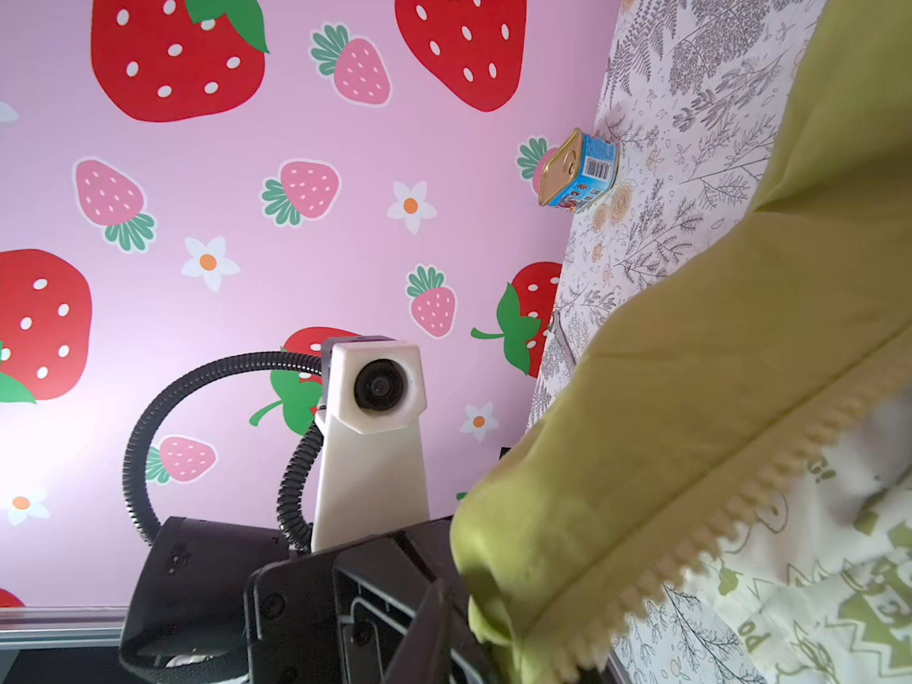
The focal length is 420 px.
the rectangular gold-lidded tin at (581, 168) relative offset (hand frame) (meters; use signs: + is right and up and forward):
[+0.102, +0.061, +0.432]
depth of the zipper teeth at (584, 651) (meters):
0.068
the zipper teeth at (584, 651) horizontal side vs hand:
right
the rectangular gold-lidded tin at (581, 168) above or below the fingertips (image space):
above
